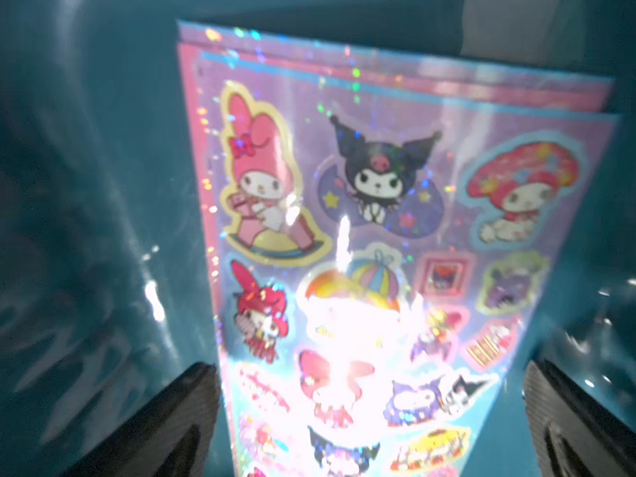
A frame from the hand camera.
**Question:** Compute the x-y correction (end-effector frame, no approach) needed to point the gripper at the sticker sheet near (x=390, y=203). (in cm) Format: JSON Count left and up as positive.
**Answer:** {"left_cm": -0.5, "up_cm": 5.3}

